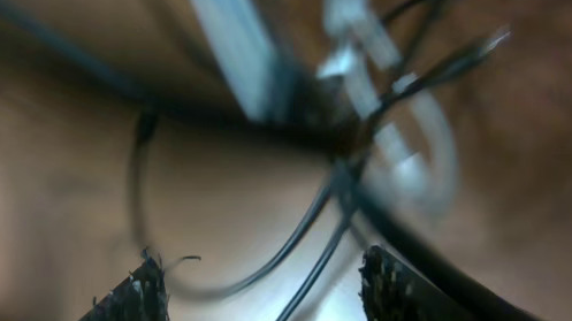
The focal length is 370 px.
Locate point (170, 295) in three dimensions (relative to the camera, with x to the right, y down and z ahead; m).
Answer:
(-0.085, 0.100, 0.271)

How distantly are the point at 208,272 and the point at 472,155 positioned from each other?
181 mm

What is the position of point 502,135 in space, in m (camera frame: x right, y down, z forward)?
(0.111, -0.013, 0.201)

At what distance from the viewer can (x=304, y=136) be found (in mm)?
245

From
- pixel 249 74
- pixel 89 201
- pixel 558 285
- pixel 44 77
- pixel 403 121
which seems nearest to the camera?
pixel 558 285

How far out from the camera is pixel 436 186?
0.210 m

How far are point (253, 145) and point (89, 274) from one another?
18.9 cm

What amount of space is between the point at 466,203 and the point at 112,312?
186 millimetres

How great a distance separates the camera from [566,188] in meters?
0.188

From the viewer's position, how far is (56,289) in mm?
323

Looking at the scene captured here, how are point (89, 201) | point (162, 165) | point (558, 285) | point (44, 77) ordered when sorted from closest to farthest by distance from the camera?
point (558, 285), point (162, 165), point (89, 201), point (44, 77)

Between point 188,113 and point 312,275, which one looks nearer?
point 312,275

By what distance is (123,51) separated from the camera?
32.8 cm

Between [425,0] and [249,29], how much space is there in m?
0.120

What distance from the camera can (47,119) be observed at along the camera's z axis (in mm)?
362

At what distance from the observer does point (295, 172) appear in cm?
24.4

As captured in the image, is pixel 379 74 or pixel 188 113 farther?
pixel 188 113

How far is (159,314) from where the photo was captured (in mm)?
96

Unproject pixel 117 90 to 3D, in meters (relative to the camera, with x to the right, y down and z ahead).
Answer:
(-0.152, -0.063, 0.324)

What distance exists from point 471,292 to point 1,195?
0.442m

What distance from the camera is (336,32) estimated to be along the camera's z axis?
0.806 feet

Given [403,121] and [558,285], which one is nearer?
[558,285]

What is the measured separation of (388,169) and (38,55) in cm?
38.8
